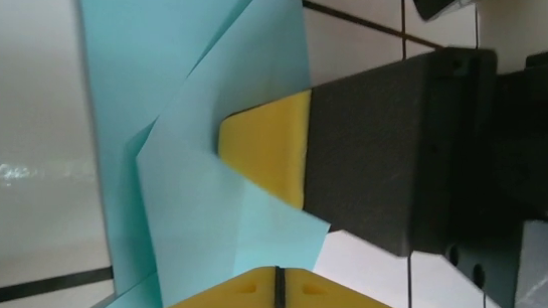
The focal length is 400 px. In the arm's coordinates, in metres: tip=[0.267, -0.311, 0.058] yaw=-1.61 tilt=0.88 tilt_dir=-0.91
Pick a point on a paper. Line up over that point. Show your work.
Paper: pixel (150, 24)
Spot straight below the gripper: (174, 252)
Gap right in the picture ≈ -0.010 m
Gap up in the picture ≈ 0.075 m
Picture right, in the arm's axes = (cos(yaw), sin(yaw)) = (cos(-1.61), sin(-1.61)) = (-0.039, -0.999)
Picture up, in the arm's axes = (-sin(yaw), cos(yaw)) = (0.999, -0.039)
Move = gap right * picture right + gap up * picture up = -0.010 * (-0.039, -0.999) + 0.075 * (0.999, -0.039) = (0.075, 0.007) m
Target = tip + move = (0.267, -0.311) + (0.075, 0.007) = (0.342, -0.304) m
Distance to move = sqrt(0.075^2 + 0.007^2) = 0.075 m
Already lined up (within 0.02 m)? 0.075 >= 0.02, so no
